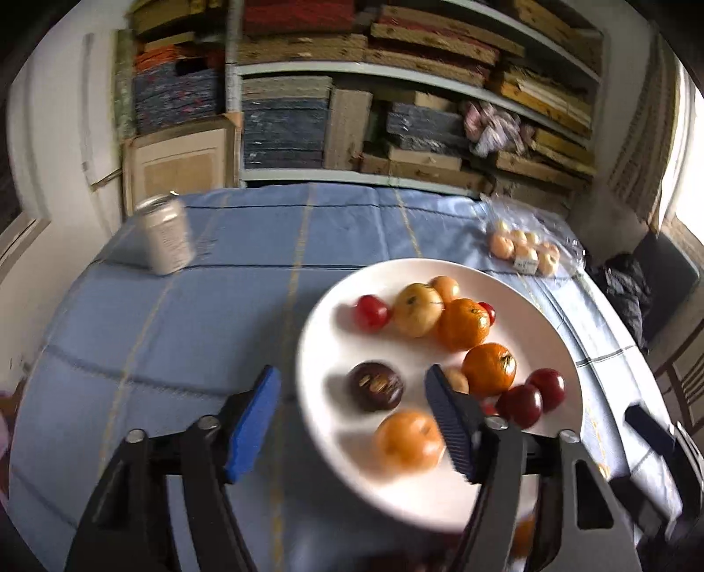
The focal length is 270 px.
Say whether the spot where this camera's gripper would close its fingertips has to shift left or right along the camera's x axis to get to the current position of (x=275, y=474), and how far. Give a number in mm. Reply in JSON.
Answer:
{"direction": "left", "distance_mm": 54}

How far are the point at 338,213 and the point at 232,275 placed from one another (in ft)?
0.665

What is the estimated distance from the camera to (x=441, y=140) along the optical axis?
1.040 m

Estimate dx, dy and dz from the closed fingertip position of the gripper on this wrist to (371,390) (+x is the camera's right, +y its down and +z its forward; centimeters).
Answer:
(1.2, 2.7, 4.8)

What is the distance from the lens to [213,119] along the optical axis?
860mm

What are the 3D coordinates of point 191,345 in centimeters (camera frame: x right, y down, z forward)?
(-15.2, 4.3, 21.9)

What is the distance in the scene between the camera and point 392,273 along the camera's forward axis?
0.271m

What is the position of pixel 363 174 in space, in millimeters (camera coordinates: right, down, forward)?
(44, -579, 1156)

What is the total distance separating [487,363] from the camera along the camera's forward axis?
18.6 centimetres

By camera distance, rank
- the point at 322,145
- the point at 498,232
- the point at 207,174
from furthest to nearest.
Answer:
1. the point at 322,145
2. the point at 207,174
3. the point at 498,232

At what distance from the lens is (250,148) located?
3.400 feet

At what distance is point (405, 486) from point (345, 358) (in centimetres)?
11.3

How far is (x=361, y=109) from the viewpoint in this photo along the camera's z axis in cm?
98.3

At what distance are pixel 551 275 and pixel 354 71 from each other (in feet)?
3.476

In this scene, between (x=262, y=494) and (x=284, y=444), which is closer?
(x=262, y=494)

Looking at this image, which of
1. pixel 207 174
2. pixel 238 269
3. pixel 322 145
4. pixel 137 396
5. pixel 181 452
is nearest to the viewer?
pixel 181 452

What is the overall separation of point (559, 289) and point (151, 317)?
21.97 inches

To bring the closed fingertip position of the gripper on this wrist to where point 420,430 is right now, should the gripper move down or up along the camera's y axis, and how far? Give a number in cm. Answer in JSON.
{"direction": "down", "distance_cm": 4.2}

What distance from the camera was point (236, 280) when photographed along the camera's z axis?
0.942ft

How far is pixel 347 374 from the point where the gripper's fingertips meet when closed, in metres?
0.082

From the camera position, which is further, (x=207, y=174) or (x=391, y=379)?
(x=207, y=174)

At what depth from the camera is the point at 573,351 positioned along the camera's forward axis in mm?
252

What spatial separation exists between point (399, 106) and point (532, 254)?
0.980m

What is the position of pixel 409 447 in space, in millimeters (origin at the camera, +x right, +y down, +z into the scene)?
(32, 84, 136)

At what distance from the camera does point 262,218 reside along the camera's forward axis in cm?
39.2

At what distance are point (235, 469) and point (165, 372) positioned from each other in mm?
188

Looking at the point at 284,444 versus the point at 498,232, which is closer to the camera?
the point at 284,444
